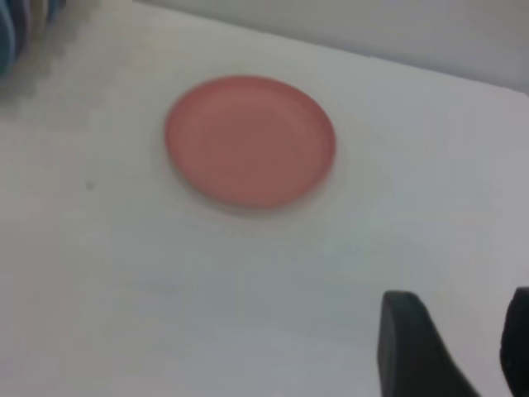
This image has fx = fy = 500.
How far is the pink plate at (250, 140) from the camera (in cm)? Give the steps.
Actual size: about 20.2 cm
Edge pixels: (166, 131), (334, 152)
Size in the image = sqrt((334 - 166)^2 + (152 - 131)^2) = 169 px
Distance = focal length * actual size / size in the image = 500 * 20.2 / 169 = 59.8 cm
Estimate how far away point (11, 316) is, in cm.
46.5
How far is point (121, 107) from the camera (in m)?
0.628
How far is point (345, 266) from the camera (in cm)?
52.0
